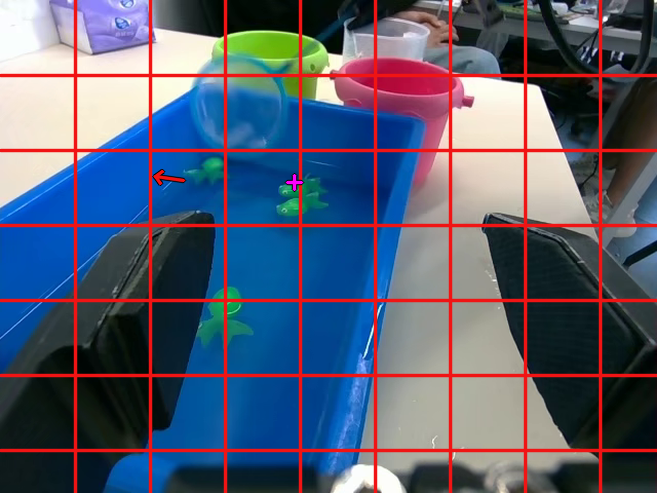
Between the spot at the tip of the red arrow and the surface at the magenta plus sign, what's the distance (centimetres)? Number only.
10.7
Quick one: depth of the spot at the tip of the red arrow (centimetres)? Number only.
29.4
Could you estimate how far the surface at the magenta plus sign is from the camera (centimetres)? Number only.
33.5
